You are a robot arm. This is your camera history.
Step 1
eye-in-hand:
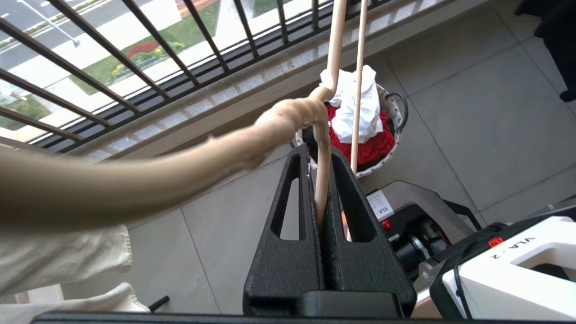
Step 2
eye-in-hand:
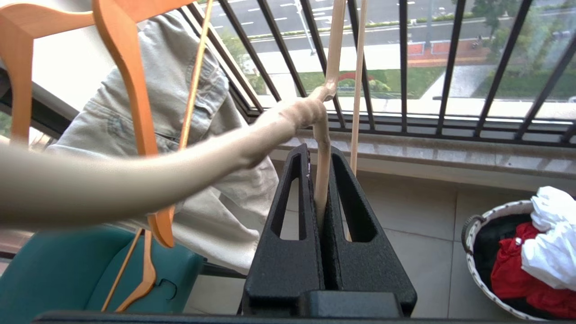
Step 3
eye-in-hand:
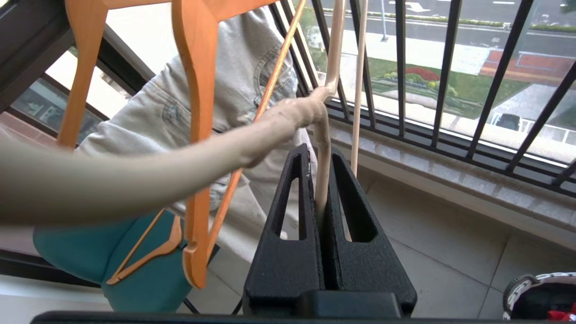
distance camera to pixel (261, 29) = 21.6 in
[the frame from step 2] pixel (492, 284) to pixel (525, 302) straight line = 3.1 in
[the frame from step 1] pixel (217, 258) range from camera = 43.8 in
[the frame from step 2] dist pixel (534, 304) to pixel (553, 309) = 1.4 in
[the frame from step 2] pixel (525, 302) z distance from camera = 30.9 in
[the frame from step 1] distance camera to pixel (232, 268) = 43.7 in
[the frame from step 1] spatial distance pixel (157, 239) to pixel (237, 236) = 12.3 in
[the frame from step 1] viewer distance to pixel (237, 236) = 44.1 in
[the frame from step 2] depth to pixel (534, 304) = 29.9 in
